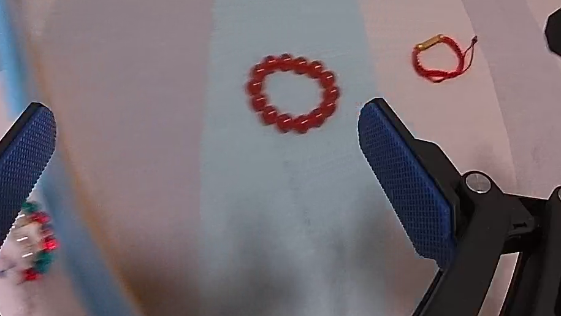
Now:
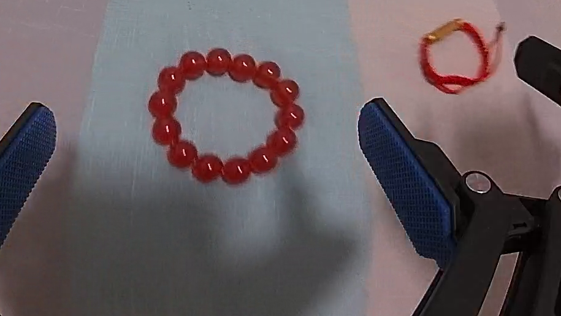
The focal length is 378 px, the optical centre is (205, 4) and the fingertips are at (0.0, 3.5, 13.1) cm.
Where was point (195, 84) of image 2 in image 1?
[273, 75]
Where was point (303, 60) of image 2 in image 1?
[337, 60]
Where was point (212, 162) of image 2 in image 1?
[287, 121]
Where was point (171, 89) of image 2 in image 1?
[258, 78]
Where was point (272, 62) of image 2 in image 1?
[318, 61]
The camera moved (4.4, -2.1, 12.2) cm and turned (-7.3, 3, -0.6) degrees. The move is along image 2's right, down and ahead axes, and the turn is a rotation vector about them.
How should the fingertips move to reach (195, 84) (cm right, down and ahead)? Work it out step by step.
In image 1: (273, 75)
Lens distortion: small
With the camera's turn undone = (273, 75) rotated by (7.3, -3, 0.6) degrees = (251, 26)
Parallax in y = 26 - 84 = -58 px
Pixels from centre = 26 - 4 = 22 px
Depth = (focal length × move down - pixels from centre × move ahead) / parallax = (378 × (-2.1) - 22 × 12.2) / (-58) = (-793.8 - 268.4) / (-58) = -1062.2 / (-58) = 18.3 cm
Right of the camera = (x - centre x) × depth / focal length = (195 - 205) × 18.3 / 378 = -0.5 cm
Down from the camera = (y - centre y) × depth / focal length = (84 - 4) × 18.3 / 378 = 3.9 cm
From the fingertips = (right, down, depth) - fingertips = (-0.5, 3.9, 18.3) - (0.0, 3.5, 13.1) = (-0.5, 0.4, 5.2) cm
Is that point where the fingertips would close? no
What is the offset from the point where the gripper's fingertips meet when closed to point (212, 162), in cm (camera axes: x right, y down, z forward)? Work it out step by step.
In image 1: (287, 121)
Lens distortion: small
With the camera's turn undone = (287, 121) rotated by (7.3, -3, 0.6) degrees = (263, 70)
Parallax in y = 70 - 162 = -92 px
Pixels from centre = 70 - 4 = 66 px
Depth = (focal length × move down - pixels from centre × move ahead) / parallax = (378 × (-2.1) - 66 × 12.2) / (-92) = (-793.8 - 805.2) / (-92) = -1599 / (-92) = 17.4 cm
Right of the camera ≈ 0.3 cm
Down from the camera ≈ 7.7 cm
From the fingertips = (right, down, depth) - fingertips = (0.3, 7.7, 17.4) - (0.0, 3.5, 13.1) = (0.3, 4.2, 4.3) cm
Is that point where the fingertips would close? no
